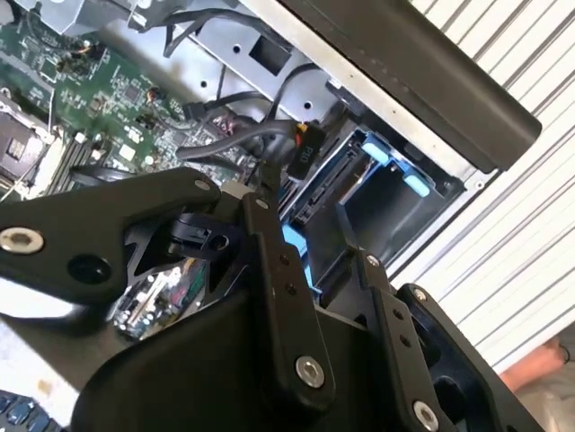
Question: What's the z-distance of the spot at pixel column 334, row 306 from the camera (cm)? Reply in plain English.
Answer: The range from the camera to the spot at pixel column 334, row 306 is 11.3 centimeters.

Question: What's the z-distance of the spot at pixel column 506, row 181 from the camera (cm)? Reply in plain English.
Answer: The range from the camera to the spot at pixel column 506, row 181 is 35.3 centimeters.

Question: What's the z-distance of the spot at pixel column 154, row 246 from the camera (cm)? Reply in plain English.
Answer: The range from the camera to the spot at pixel column 154, row 246 is 9.7 centimeters.

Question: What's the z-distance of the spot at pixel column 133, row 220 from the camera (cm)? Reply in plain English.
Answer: The range from the camera to the spot at pixel column 133, row 220 is 8.0 centimeters.

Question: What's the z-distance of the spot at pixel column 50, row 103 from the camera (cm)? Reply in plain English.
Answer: The range from the camera to the spot at pixel column 50, row 103 is 32.0 centimeters.

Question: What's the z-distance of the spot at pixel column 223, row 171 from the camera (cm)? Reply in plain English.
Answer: The range from the camera to the spot at pixel column 223, row 171 is 35.2 centimeters.

